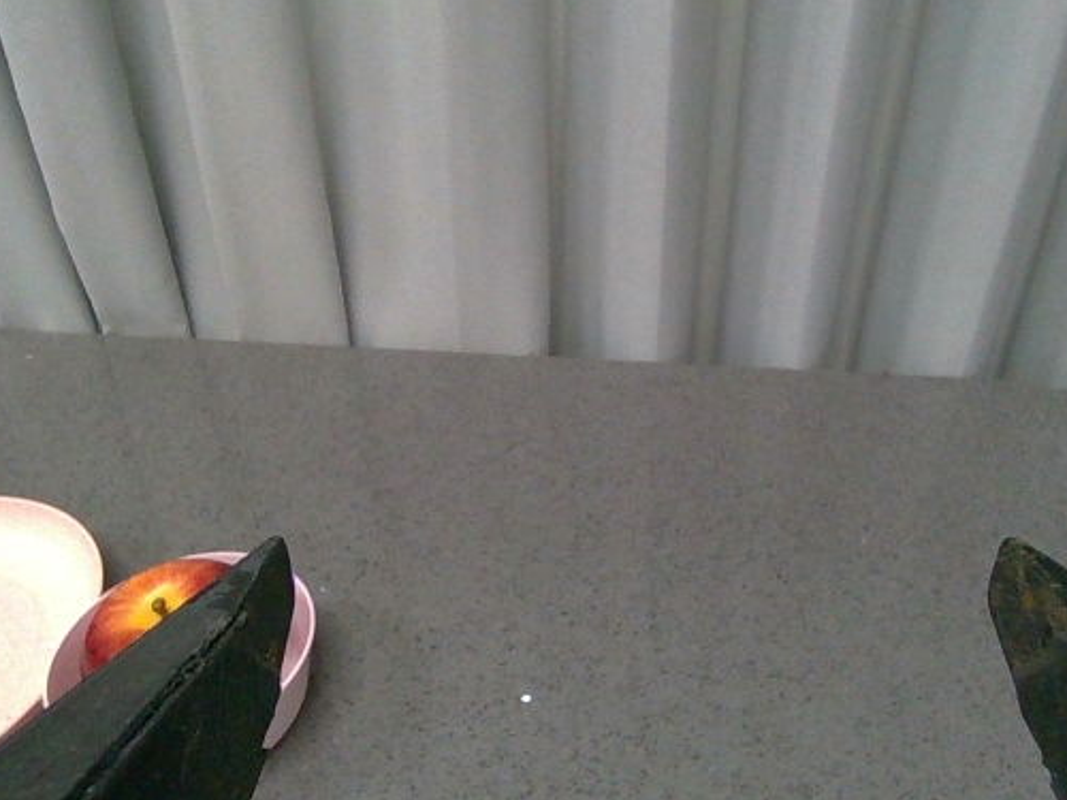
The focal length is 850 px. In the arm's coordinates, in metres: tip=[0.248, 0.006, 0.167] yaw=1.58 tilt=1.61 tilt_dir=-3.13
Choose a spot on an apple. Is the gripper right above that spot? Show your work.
Apple: pixel (146, 600)
Going straight down, the gripper lands: below the image
Error right in the image ≈ -0.207 m
Error up in the image ≈ 0.222 m
Image right, in the arm's axes = (cos(yaw), sin(yaw)) = (cos(1.58), sin(1.58)) = (-0.009, 1.000)
Image up, in the arm's axes = (-sin(yaw), cos(yaw)) = (-1.000, -0.009)
Move = error right × image right + error up × image up = -0.207 × (-0.009, 1.000) + 0.222 × (-1.000, -0.009) = (-0.220, -0.209) m
New position = tip + move = (0.248, 0.006) + (-0.220, -0.209) = (0.028, -0.203) m
Length of the move = √((-0.220)² + (-0.209)²) = 0.303 m
Lined up (within 0.02 m)? 0.303 ≥ 0.02, so no
